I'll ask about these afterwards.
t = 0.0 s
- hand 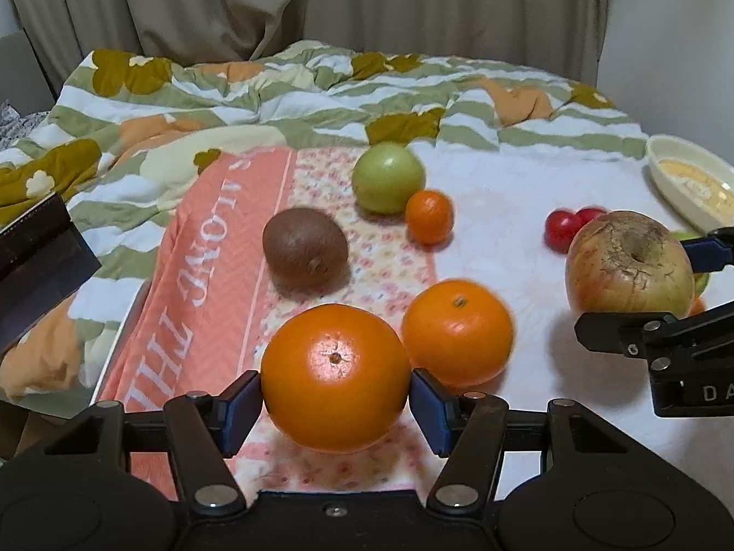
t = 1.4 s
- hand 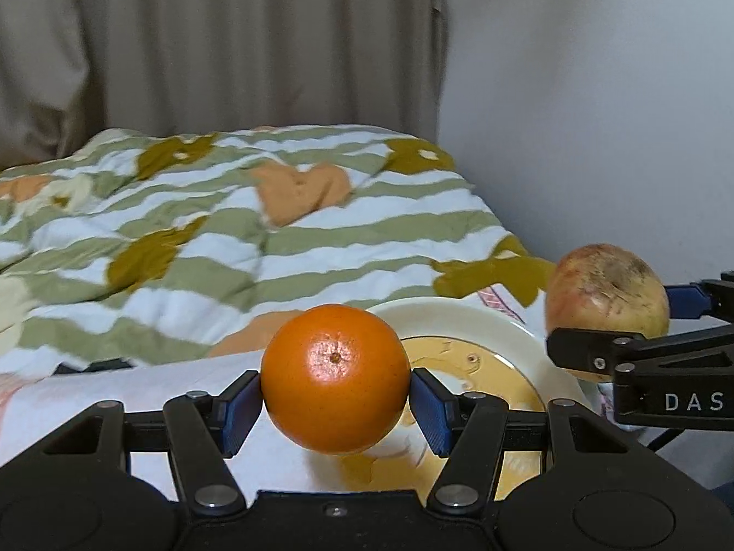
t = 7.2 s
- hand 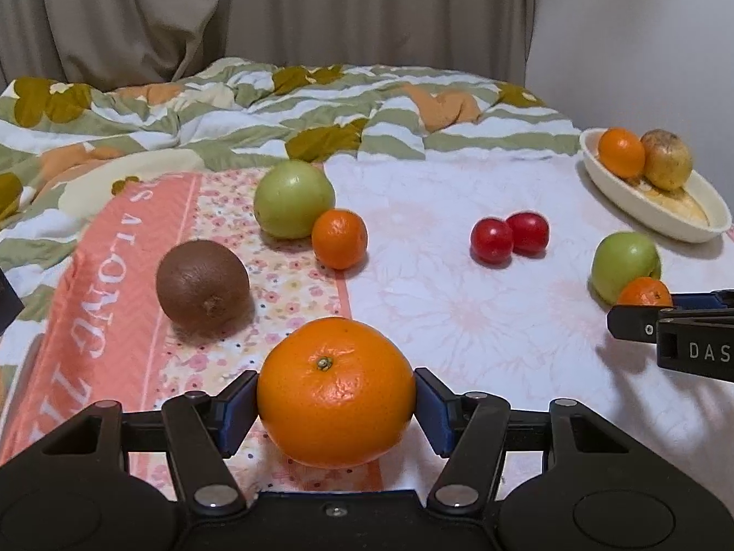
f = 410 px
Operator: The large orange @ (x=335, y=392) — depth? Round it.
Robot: Around 12cm.
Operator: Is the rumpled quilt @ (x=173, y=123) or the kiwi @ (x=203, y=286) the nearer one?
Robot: The kiwi.
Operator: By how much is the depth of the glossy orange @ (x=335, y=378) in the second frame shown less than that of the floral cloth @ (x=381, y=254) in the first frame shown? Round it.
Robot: 15cm.
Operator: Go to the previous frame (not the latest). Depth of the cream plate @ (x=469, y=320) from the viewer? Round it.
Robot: Around 31cm.
